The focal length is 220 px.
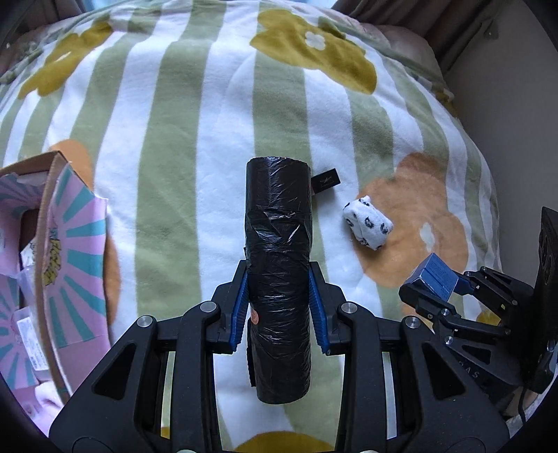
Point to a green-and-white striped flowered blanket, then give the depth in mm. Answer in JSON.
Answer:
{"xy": [181, 122], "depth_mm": 233}

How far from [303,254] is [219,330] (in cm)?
5.9

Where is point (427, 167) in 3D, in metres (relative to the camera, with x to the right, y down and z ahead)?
(0.256, -0.079, 0.302)

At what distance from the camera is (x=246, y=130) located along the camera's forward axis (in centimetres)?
25.0

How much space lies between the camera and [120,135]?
0.209m

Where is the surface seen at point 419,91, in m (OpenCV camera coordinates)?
(0.297, -0.257, 0.328)

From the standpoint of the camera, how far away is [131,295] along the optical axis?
169 mm

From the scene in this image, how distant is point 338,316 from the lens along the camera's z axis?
0.077 m

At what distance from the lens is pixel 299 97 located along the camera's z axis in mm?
261

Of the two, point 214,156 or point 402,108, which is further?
point 402,108

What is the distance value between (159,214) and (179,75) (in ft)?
0.642

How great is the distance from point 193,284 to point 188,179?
0.373ft

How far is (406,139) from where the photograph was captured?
0.287m

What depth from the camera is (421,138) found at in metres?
0.289

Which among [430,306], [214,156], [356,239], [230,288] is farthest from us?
[356,239]

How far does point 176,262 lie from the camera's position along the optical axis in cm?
19.5

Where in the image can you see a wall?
(505, 104)

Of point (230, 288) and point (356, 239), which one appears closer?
point (230, 288)

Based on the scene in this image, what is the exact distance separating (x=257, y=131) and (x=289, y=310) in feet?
0.707
